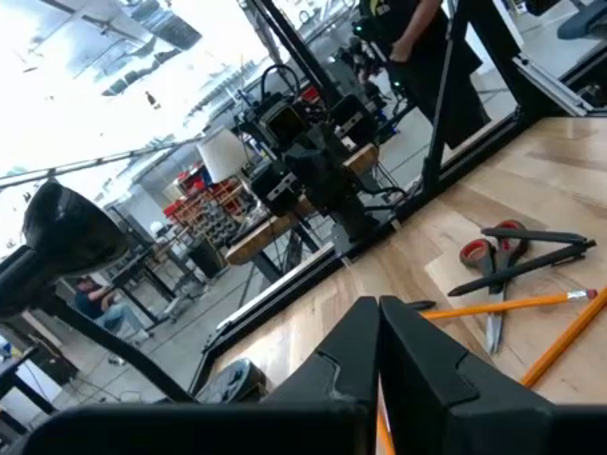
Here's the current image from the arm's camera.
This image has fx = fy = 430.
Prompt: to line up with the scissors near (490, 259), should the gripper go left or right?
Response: right

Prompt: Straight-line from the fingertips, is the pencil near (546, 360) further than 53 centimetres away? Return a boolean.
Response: False

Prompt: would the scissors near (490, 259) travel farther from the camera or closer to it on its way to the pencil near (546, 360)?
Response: closer

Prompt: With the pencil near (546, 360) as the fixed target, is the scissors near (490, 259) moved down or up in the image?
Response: down

